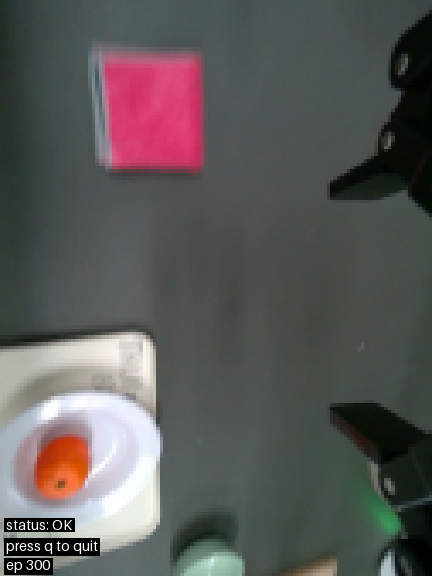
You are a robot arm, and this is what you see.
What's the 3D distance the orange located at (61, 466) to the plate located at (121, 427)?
9.6cm

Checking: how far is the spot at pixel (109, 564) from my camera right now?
59.0cm

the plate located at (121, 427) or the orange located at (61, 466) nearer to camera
The orange

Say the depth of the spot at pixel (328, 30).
45.0cm

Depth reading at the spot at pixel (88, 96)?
37.9cm

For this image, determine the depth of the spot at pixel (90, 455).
50.7cm

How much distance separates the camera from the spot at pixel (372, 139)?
51.9cm

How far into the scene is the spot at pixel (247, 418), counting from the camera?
59.6cm

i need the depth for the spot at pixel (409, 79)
9.2cm

